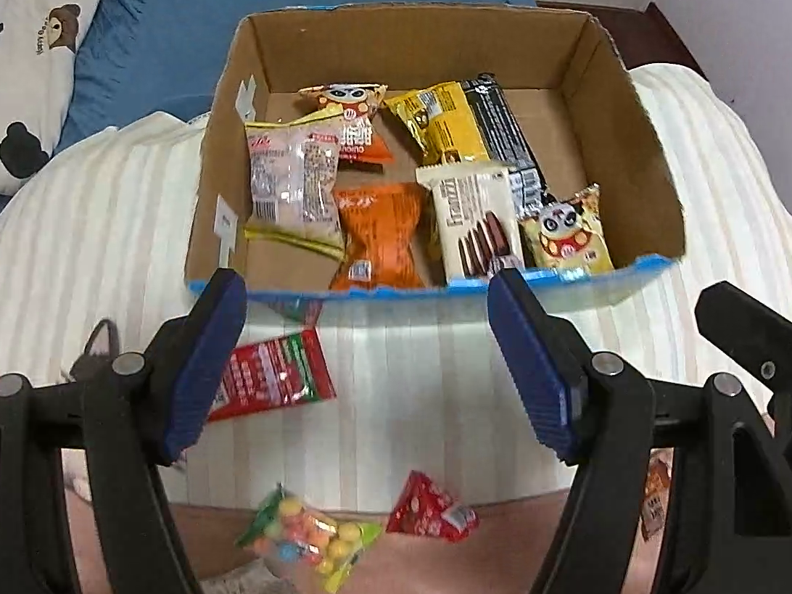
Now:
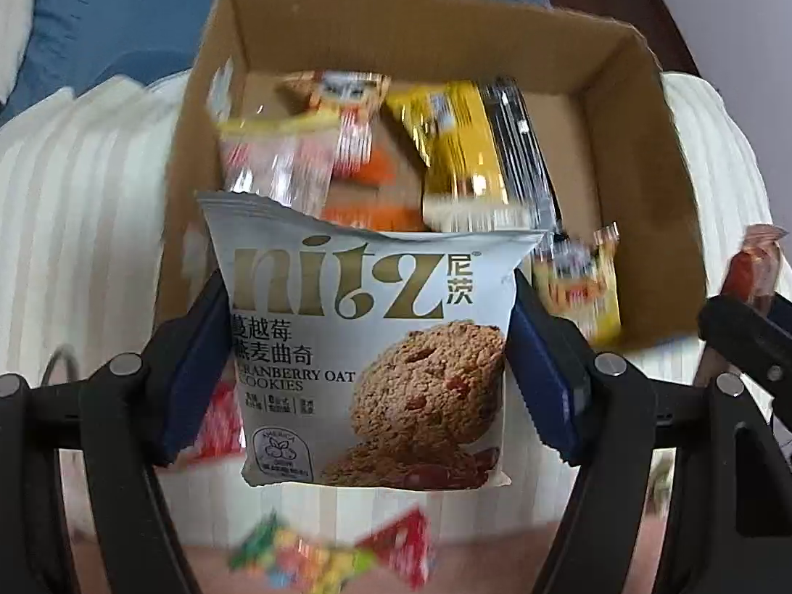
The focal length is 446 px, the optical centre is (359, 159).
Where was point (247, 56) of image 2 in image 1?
[268, 77]
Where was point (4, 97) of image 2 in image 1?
[50, 150]
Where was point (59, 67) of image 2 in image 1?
[99, 123]
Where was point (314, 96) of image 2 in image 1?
[322, 99]
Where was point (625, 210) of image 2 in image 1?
[606, 171]
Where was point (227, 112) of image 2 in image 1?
[253, 116]
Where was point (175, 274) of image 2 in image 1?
[206, 227]
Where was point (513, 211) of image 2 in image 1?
[495, 172]
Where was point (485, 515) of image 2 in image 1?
[505, 479]
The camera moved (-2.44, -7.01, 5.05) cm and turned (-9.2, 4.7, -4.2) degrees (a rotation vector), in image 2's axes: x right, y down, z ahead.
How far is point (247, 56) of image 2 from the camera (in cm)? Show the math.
Same point in image 1: (268, 77)
Lens distortion: small
With the camera's turn undone = (268, 77) rotated by (9.2, -4.7, 4.2) degrees = (233, -11)
Shift in y = -11 − 56 = -67 px
Pixels from centre = -11 − 159 = -170 px
Depth = (focal length × move down − pixels from centre × move ahead) / shift = (446 × (-7.01) − (-170) × 5.05) / (-67) = (-3126.46 − (-858.5)) / (-67) = -2267.96 / (-67) = 33.9 cm
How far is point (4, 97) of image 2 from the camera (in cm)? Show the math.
Same point in image 1: (50, 150)
Lens distortion: too large to triangulate
Depth by eye ≈ 64.5 cm
